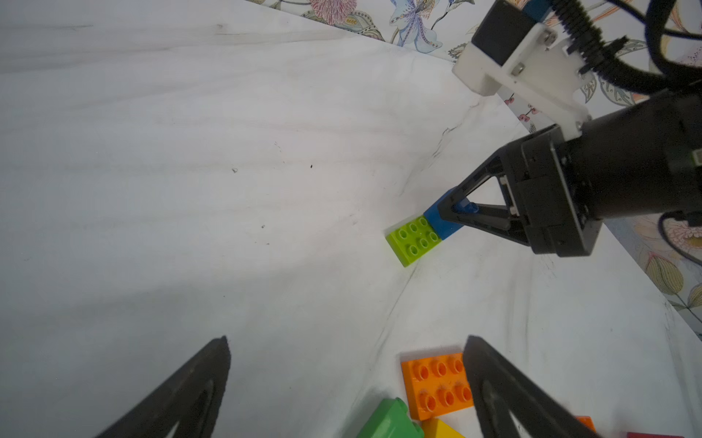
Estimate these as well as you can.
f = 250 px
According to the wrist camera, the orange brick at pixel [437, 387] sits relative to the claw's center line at 8.8 centimeters down.
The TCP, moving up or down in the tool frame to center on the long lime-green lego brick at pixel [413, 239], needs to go 3.4 centimeters down.
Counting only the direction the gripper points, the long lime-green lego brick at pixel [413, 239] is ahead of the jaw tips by 13.0 centimeters.
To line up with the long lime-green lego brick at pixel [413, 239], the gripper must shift right.
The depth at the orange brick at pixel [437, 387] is 16.9 centimeters.
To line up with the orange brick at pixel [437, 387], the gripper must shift right.
